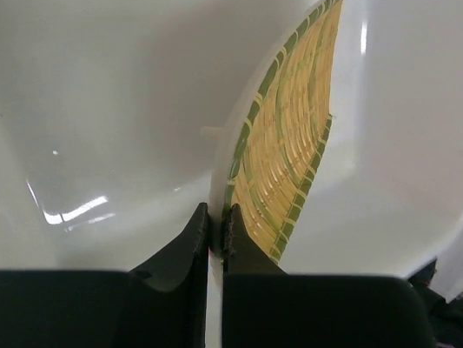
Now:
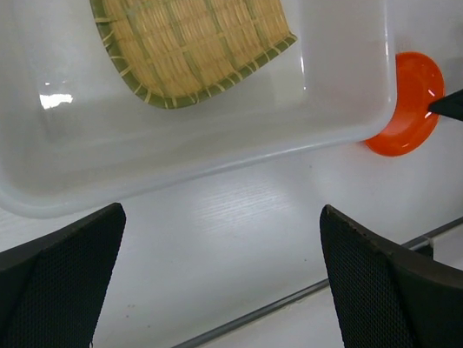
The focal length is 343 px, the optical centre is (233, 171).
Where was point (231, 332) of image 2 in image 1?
out of view
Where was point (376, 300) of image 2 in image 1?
on the gripper
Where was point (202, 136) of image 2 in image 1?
hidden
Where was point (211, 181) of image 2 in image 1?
hidden
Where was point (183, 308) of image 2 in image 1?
out of view
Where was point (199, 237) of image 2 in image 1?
hidden
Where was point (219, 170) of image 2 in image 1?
out of view
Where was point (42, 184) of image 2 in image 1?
out of view
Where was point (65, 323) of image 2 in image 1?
on the gripper
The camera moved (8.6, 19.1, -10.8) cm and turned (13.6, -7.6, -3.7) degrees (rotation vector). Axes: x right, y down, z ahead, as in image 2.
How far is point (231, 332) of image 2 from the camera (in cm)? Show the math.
Same point in image 1: out of view, so can't triangulate
Estimated depth ≈ 49.0 cm
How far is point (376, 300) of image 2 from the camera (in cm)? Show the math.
Same point in image 1: it moves with the camera, so can't triangulate
Estimated depth ≈ 8.8 cm
